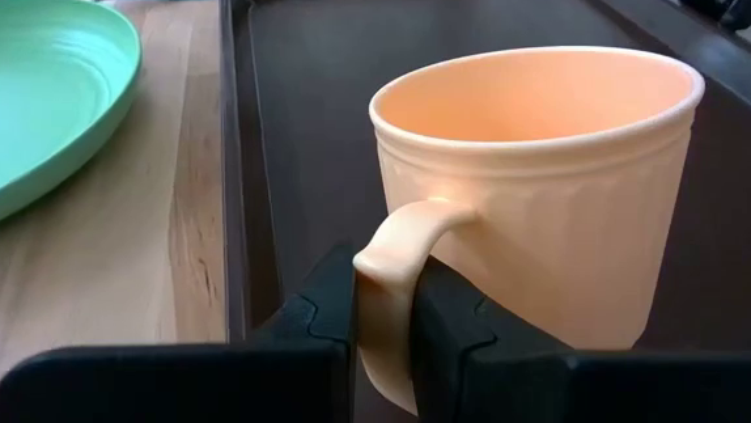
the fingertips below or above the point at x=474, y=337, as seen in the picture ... Above.
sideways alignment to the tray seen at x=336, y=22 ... Left by 0.02 m.
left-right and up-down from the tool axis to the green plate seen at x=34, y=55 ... Left by 0.26 m and up by 0.04 m.
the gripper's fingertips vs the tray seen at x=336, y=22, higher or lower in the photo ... Lower.
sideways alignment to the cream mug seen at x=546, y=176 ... Right by 0.03 m.
